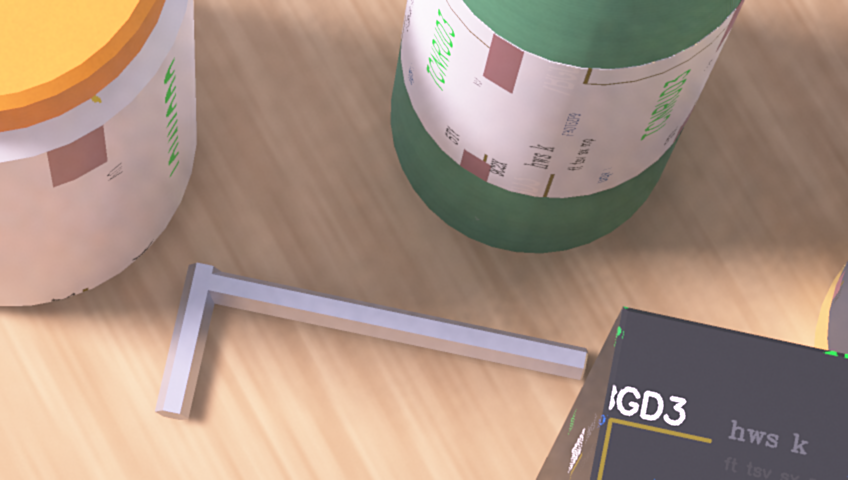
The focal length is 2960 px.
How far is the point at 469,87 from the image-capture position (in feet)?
1.77

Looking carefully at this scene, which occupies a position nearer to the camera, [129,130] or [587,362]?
[129,130]

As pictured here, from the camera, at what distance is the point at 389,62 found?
628mm

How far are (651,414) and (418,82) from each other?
0.506 feet

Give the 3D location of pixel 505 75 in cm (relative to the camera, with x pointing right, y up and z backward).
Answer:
(1.4, 2.9, -52.3)

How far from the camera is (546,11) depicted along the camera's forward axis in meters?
0.49

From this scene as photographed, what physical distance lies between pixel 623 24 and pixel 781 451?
9.0cm

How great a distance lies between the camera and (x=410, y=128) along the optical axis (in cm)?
59.5

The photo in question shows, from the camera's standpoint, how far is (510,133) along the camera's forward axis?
1.800 ft

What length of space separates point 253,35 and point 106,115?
0.386 ft

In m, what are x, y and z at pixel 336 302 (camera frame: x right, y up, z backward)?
(-0.018, -0.013, -0.606)

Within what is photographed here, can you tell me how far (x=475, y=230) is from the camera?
2.006 feet

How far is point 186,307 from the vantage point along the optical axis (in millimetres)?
604

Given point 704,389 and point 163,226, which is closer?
point 704,389

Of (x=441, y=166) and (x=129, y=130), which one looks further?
(x=441, y=166)

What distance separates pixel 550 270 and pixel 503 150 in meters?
0.06

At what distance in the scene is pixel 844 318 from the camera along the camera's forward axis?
1.918ft
